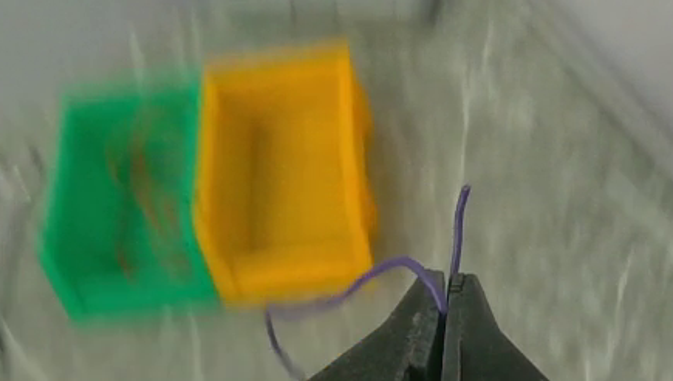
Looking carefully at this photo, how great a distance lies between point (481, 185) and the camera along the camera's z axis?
54.5 centimetres

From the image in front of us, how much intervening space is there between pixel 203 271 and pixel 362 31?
0.26 meters

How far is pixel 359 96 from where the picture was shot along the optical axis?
547mm

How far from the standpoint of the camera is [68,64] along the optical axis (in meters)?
0.73

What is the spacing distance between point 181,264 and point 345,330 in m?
0.15

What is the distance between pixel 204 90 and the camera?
564mm

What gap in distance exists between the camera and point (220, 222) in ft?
1.75

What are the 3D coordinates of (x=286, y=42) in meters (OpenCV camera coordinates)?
(-0.044, -0.141, 0.668)

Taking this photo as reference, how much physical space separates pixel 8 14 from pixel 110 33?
0.09 meters

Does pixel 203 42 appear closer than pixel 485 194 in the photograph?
No

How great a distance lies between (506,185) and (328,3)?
0.23m

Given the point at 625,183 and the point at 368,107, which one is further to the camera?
the point at 368,107

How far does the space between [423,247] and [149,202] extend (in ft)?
0.81

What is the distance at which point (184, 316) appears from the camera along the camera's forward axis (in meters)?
0.57

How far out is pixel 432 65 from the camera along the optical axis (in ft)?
2.00

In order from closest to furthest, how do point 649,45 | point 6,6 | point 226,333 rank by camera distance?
point 649,45 → point 226,333 → point 6,6

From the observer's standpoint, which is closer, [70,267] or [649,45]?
[649,45]

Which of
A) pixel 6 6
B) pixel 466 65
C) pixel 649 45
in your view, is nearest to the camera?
pixel 649 45

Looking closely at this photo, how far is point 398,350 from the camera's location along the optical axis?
0.313 ft

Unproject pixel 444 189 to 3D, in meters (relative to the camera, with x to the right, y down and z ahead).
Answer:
(0.091, -0.001, 0.553)

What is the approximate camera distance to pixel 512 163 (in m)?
0.55

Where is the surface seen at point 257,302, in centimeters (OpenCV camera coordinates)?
(-6.0, 9.0, 55.9)

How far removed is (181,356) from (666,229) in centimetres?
39.3
